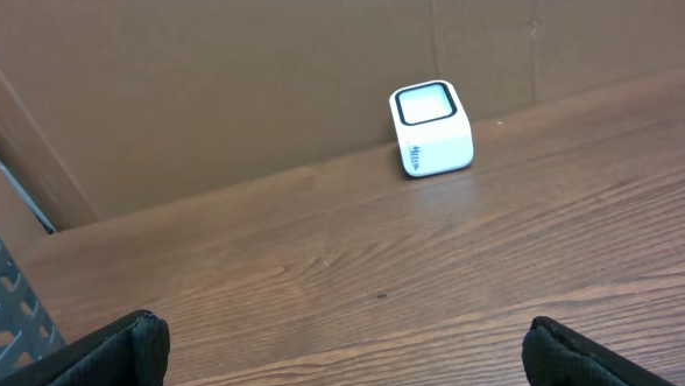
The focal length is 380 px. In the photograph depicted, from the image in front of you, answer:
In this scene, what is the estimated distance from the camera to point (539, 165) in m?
0.45

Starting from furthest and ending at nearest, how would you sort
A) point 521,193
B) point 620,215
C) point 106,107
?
point 106,107 → point 521,193 → point 620,215

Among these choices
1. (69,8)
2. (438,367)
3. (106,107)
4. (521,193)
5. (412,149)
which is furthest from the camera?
(106,107)

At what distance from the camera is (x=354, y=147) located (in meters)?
0.63

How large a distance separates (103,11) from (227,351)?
497 mm

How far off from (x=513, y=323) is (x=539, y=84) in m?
0.46

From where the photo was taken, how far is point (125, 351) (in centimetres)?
8.1

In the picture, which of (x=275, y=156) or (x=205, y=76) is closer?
(x=205, y=76)

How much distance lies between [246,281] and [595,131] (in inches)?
18.48

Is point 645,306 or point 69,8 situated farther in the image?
point 69,8

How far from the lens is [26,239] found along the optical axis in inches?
25.98

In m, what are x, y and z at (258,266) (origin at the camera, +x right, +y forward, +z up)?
(-0.093, 0.416, -0.081)

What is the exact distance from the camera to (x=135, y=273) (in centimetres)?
46.9

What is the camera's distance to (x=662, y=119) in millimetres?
468

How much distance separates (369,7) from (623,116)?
0.37 meters

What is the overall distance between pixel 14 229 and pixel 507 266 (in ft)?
2.57

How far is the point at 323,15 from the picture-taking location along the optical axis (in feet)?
1.76

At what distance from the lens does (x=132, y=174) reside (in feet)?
2.12

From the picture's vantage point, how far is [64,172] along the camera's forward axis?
64.0cm

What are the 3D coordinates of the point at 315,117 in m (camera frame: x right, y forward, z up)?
(-0.044, 0.607, 0.121)

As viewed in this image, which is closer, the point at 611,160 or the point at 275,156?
the point at 611,160

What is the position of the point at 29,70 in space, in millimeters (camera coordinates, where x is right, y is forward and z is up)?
(-468, 562, 183)

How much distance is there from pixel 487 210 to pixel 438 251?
79mm
